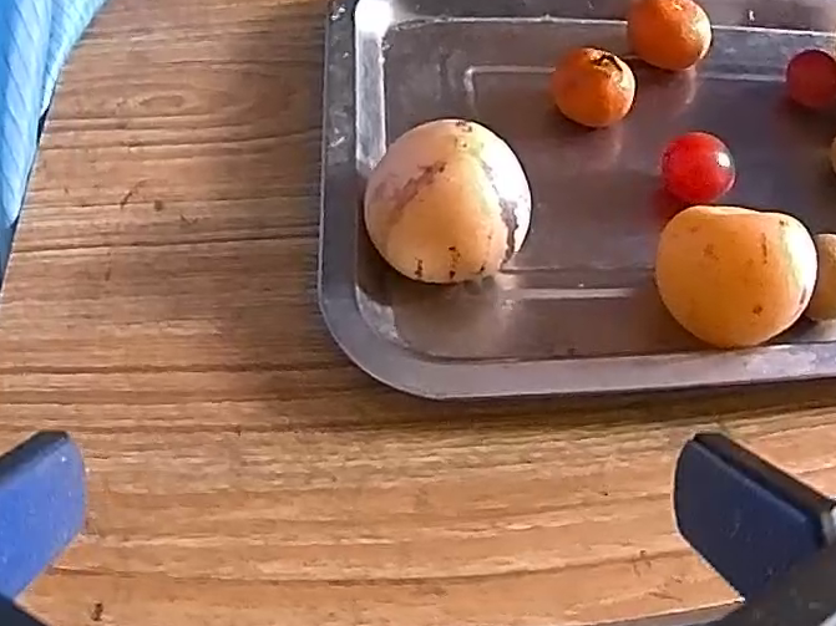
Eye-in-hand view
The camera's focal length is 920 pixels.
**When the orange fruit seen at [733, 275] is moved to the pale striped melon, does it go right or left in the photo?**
Left

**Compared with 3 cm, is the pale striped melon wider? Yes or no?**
Yes

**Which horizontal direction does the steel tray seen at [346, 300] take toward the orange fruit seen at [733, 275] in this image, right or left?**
Right

